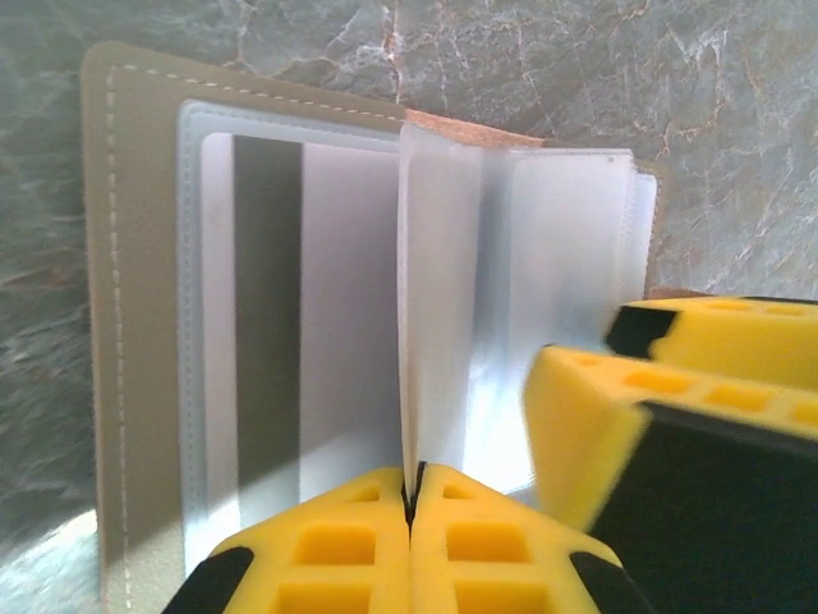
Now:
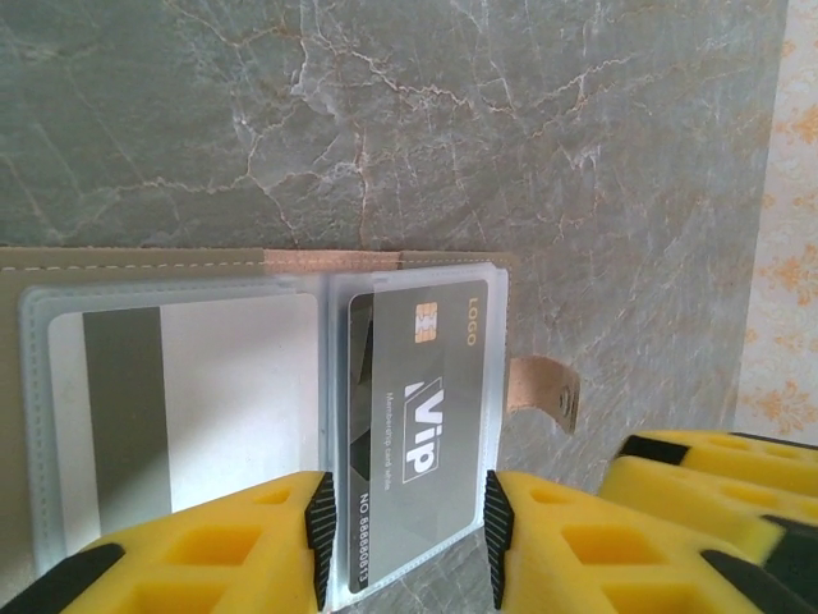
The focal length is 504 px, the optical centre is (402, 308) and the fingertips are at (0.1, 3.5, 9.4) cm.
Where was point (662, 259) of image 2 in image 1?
[806, 184]
